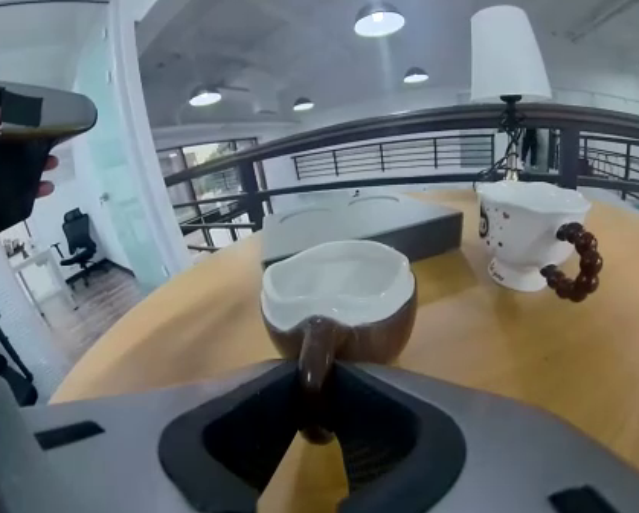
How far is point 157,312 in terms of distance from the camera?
0.868 ft

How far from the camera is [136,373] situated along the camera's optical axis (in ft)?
0.56

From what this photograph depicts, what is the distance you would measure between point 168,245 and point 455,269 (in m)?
1.67

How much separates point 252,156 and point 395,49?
5.02 m

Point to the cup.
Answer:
[337, 295]

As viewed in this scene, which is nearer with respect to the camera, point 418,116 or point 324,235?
point 324,235

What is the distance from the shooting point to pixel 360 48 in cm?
382.5

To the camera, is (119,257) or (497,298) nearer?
(497,298)

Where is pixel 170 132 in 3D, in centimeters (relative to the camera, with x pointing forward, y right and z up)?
(369.7, -291.7, 240.6)

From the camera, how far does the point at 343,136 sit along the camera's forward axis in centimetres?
79.8

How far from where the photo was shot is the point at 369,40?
3588 millimetres

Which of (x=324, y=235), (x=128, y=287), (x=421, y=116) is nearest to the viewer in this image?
(x=324, y=235)

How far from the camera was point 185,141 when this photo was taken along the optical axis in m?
4.15

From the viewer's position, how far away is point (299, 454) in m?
0.10

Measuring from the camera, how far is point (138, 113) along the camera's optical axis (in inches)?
42.63

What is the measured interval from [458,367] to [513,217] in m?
0.12

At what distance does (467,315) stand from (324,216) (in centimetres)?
22.6

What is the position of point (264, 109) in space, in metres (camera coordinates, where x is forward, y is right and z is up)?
(3.987, -1.078, 2.878)
